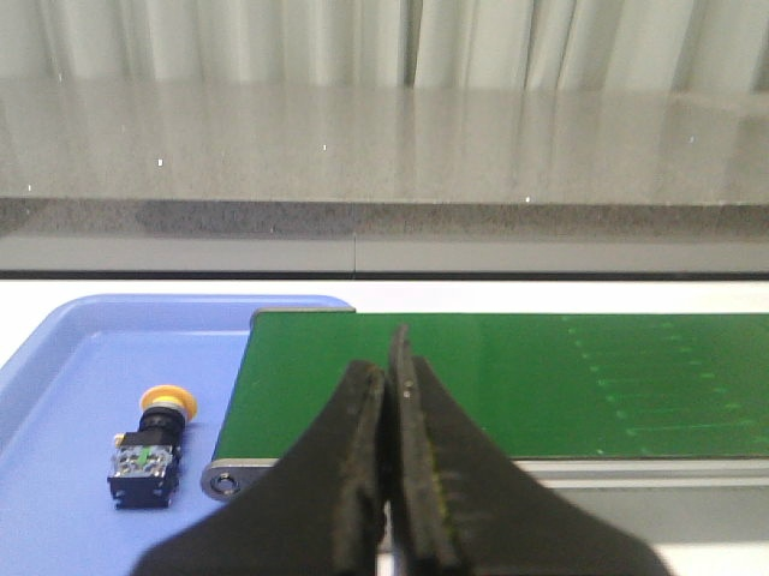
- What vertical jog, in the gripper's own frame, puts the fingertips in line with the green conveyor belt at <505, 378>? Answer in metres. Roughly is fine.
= down 0.13
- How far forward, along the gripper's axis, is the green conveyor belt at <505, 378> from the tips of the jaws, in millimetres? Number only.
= 236
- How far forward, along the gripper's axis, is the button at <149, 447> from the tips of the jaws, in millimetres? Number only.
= 213
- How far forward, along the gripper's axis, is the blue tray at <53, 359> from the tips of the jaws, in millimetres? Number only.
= 324
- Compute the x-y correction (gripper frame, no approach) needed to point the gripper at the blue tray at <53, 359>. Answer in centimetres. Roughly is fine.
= left 26; down 16
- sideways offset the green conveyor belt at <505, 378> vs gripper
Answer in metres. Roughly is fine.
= right 0.08
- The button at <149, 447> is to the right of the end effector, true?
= no
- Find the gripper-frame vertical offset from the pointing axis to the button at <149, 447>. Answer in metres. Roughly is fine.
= down 0.16
